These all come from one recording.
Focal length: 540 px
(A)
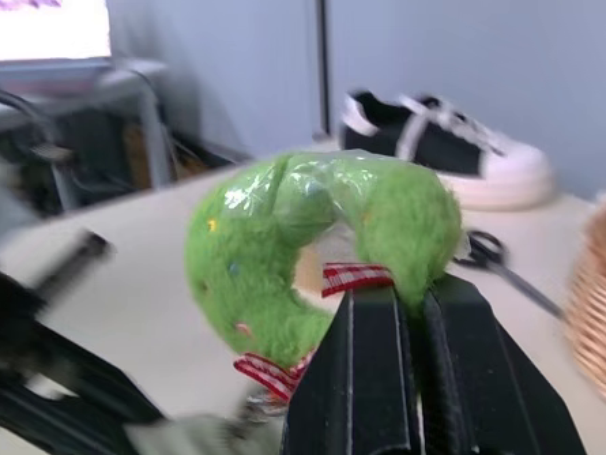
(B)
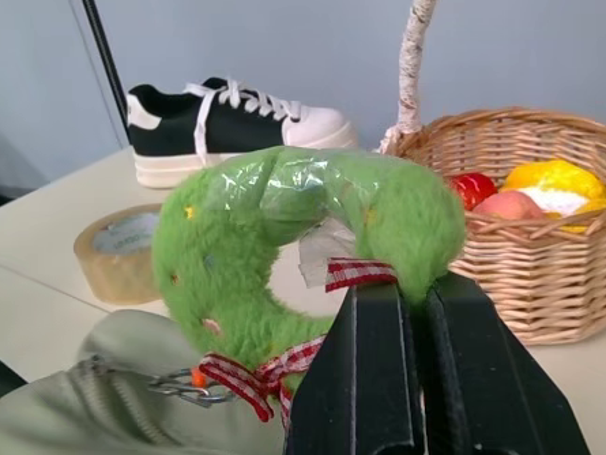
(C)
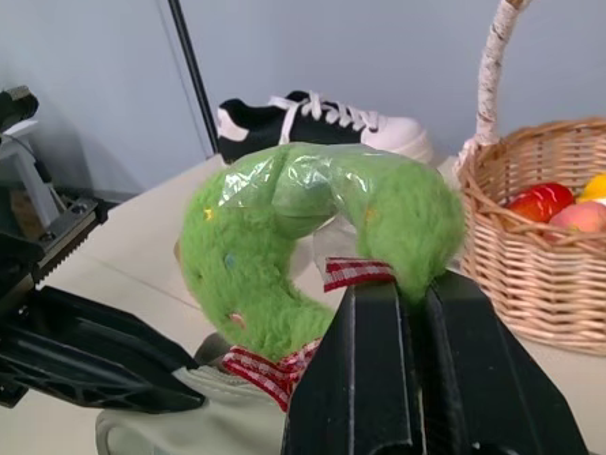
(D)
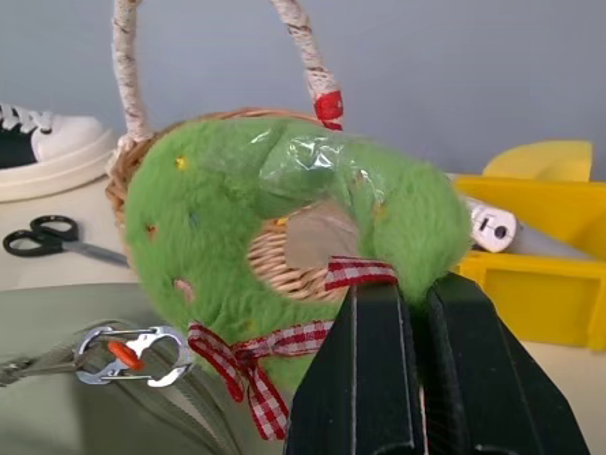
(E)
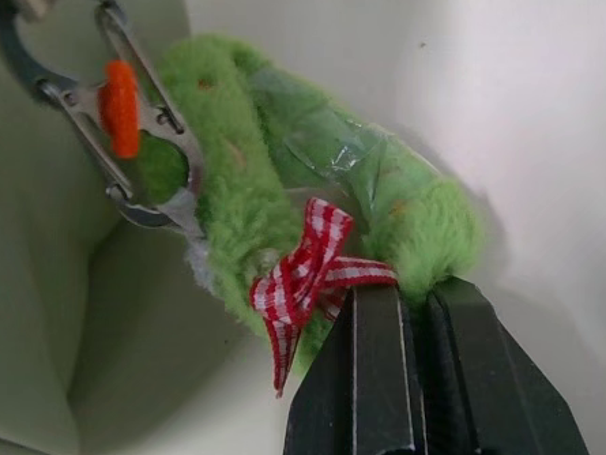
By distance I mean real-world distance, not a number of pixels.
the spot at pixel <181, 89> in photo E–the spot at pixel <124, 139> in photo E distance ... 2.5 cm
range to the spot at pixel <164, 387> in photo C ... 17.2 cm
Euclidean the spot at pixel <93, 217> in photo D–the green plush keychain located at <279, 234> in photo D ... 49.4 cm
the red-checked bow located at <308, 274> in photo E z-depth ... 8.5 cm
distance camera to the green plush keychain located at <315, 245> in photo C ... 11.6 cm
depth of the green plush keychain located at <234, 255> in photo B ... 11.8 cm
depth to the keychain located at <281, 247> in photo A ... 11.7 cm
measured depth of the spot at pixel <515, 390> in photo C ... 6.2 cm
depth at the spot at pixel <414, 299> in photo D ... 8.9 cm
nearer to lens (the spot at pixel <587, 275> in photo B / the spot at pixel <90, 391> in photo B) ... the spot at pixel <90, 391> in photo B
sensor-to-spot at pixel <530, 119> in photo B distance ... 44.3 cm
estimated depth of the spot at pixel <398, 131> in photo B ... 43.0 cm
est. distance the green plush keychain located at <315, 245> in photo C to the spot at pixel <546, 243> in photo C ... 25.8 cm
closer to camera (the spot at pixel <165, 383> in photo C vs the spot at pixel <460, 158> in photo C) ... the spot at pixel <165, 383> in photo C
